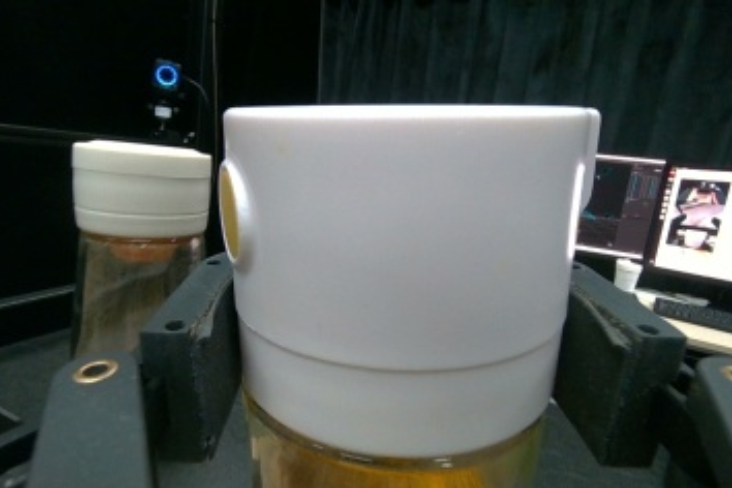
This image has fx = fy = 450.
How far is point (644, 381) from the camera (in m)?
0.069
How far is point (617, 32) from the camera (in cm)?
241.4
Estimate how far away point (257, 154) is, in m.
0.063
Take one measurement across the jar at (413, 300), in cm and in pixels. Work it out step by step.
True size ≈ 5.5 cm
Endpoints: (236, 300), (567, 300)
Apparent size = 567 - 236 = 331 px
